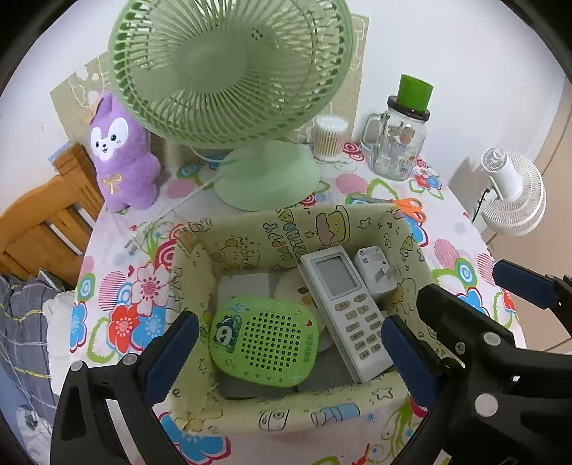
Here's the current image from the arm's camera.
more remote of the spot at (318, 322) and the spot at (284, 179):
the spot at (284, 179)
viewer distance to the spot at (157, 83):
11.3 centimetres
the spot at (163, 217) camera depth:
30.6 centimetres
closer to camera (the spot at (365, 316) vs the spot at (151, 190)):
the spot at (365, 316)
the spot at (284, 179)–the spot at (365, 316) distance:
23.0 centimetres
the spot at (176, 335) distance from viewpoint:
8.4 centimetres
